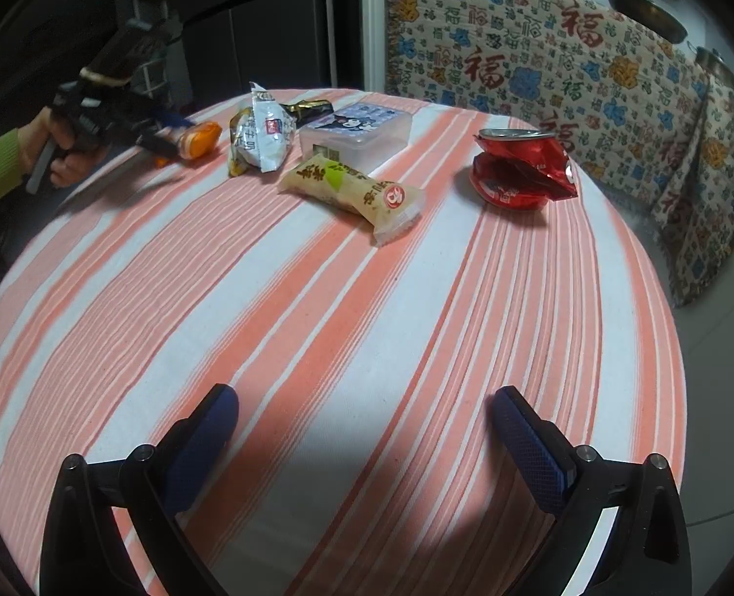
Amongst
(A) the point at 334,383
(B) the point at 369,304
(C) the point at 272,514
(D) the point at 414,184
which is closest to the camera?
(C) the point at 272,514

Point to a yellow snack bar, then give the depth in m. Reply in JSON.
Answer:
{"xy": [353, 191], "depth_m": 0.143}

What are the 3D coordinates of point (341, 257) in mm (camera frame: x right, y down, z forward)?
(-12, -19, 141)

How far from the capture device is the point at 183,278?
13.5 cm

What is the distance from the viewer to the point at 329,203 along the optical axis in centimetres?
16.5

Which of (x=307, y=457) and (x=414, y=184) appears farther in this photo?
(x=414, y=184)

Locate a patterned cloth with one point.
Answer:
[587, 79]

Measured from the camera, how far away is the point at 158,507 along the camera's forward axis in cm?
4.0

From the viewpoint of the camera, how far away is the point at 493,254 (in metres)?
0.142

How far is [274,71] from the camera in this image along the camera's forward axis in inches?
30.79

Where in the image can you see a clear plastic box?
(357, 130)

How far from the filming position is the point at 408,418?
9.5 cm

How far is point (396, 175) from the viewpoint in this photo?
0.190m

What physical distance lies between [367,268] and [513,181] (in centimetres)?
10.5

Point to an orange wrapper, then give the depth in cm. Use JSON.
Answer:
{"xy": [199, 139], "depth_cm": 20.1}

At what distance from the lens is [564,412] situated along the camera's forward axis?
9.2 centimetres

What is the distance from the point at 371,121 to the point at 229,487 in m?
0.225

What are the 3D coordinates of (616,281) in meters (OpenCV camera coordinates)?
(0.147, -0.010, 0.131)

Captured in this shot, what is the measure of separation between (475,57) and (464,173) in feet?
2.311

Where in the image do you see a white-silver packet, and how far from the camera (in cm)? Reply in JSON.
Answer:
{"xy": [262, 135], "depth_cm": 17.7}

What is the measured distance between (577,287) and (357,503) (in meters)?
0.142

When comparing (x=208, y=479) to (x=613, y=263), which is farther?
(x=613, y=263)

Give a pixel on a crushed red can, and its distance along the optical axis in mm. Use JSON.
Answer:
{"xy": [521, 176], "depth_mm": 149}
